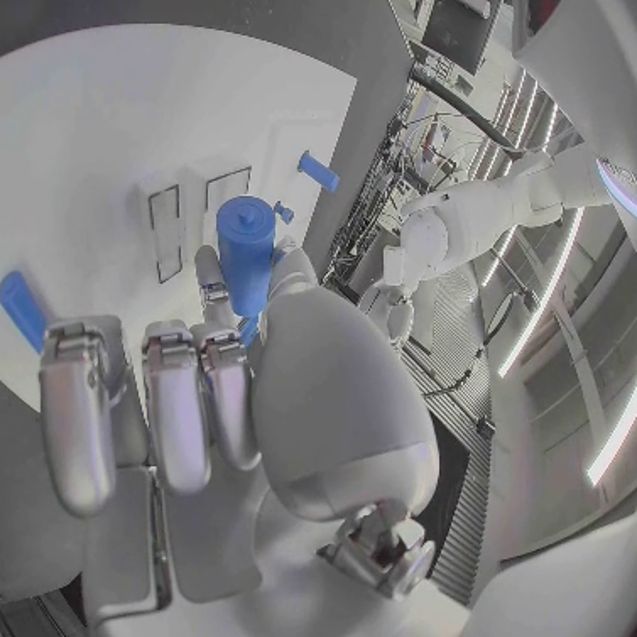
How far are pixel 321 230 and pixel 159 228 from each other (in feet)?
1.35

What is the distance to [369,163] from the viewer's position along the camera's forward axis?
1.839 ft

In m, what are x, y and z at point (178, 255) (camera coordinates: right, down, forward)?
(-0.090, -0.032, 0.127)

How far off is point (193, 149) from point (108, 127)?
52 millimetres

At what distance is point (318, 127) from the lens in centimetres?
21.2

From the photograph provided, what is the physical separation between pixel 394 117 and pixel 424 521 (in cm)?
160.5

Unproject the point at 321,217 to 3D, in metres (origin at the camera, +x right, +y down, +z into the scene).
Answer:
(0.009, -0.158, 0.429)

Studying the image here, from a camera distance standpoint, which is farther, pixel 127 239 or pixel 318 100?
pixel 318 100

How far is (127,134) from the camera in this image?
6.3cm

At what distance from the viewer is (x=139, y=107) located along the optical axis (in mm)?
61

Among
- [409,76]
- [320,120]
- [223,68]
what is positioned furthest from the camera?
[409,76]

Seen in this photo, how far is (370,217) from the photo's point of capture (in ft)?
2.67

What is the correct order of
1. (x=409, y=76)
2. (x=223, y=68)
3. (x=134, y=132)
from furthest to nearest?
(x=409, y=76)
(x=223, y=68)
(x=134, y=132)

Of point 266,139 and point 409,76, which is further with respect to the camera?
point 409,76

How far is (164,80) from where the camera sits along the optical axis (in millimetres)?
64

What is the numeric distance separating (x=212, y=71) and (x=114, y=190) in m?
0.07

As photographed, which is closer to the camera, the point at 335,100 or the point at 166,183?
the point at 166,183

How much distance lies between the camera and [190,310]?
184 mm

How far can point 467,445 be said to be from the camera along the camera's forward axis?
57.13 inches

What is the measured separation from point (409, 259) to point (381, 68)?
0.826 feet

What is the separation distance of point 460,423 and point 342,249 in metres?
1.50

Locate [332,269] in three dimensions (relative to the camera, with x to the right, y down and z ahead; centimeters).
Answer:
(5.7, -16.2, 94.3)

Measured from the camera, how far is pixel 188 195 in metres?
0.12
